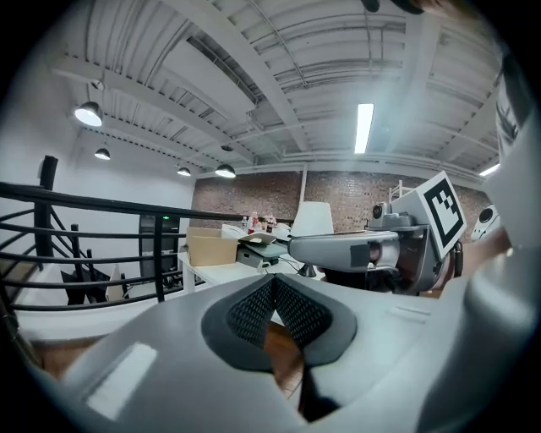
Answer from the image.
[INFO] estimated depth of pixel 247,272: 21.6 inches
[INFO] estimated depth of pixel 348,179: 113.0 inches
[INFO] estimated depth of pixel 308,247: 4.2 inches
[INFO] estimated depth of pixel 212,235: 30.2 inches
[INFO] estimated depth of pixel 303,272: 23.3 inches
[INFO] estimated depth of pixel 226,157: 183.1 inches
